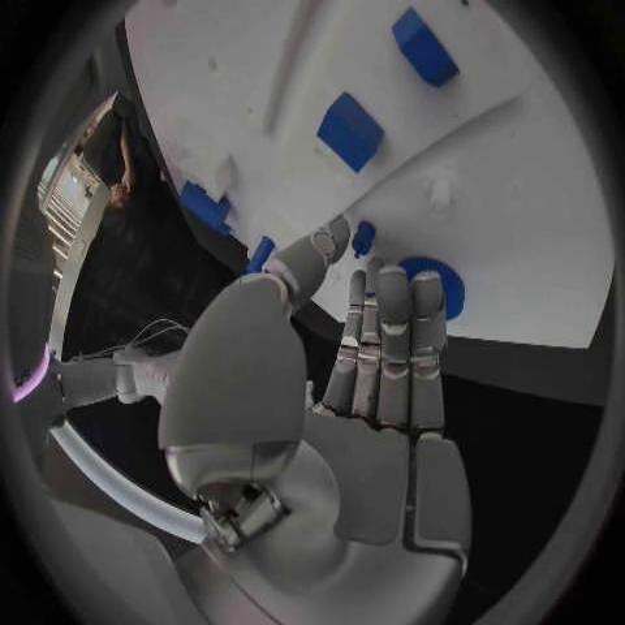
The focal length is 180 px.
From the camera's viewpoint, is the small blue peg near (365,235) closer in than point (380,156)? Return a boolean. False
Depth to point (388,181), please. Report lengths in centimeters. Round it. Point (388,181) sits about 8 centimeters away.
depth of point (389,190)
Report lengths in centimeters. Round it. 8 centimeters from the camera.
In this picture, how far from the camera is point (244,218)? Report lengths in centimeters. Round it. Close to 20 centimeters.
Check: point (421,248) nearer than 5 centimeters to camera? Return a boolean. False
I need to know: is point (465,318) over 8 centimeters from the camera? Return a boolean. True
